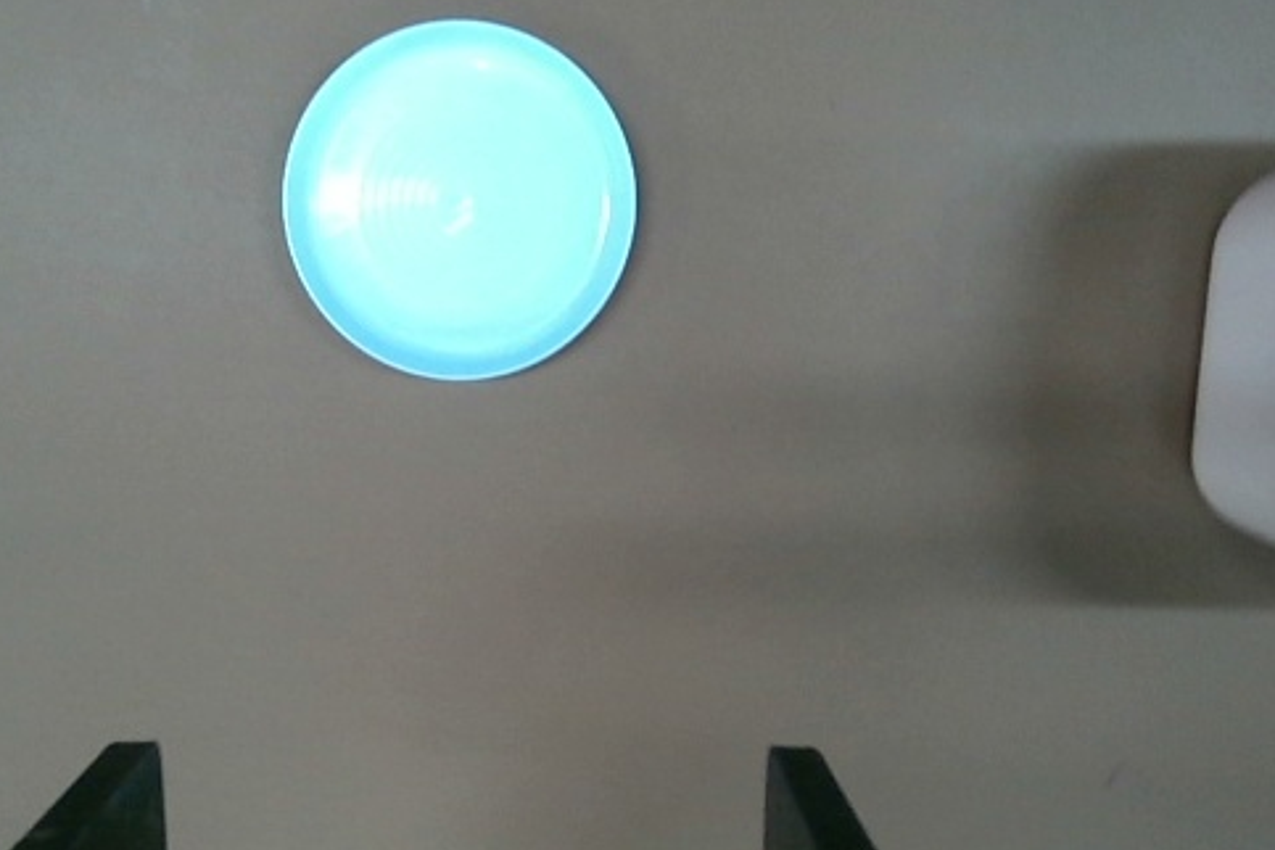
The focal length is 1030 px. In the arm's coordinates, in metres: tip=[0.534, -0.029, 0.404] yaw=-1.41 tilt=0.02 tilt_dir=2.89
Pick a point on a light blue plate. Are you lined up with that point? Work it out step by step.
Light blue plate: pixel (457, 167)
Spot straight below the gripper: (516, 452)
Gap right in the picture ≈ -0.027 m
Gap up in the picture ≈ 0.156 m
Picture right, in the arm's axes = (cos(yaw), sin(yaw)) = (cos(-1.41), sin(-1.41)) = (0.160, -0.987)
Picture up, in the arm's axes = (-sin(yaw), cos(yaw)) = (0.987, 0.160)
Move = gap right × picture right + gap up × picture up = -0.027 × (0.160, -0.987) + 0.156 × (0.987, 0.160) = (0.150, 0.052) m
New position = tip + move = (0.534, -0.029) + (0.150, 0.052) = (0.684, 0.023) m
Length of the move = √(0.150² + 0.052²) = 0.159 m
Lined up (within 0.02 m)? 0.159 ≥ 0.02, so no
